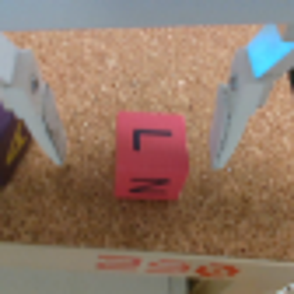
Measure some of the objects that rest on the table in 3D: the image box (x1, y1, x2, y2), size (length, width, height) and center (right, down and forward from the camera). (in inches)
red letter block: [116, 112, 189, 200], [1.4, 1.3, 1.4], [0.0, 0.3, 7.7] in

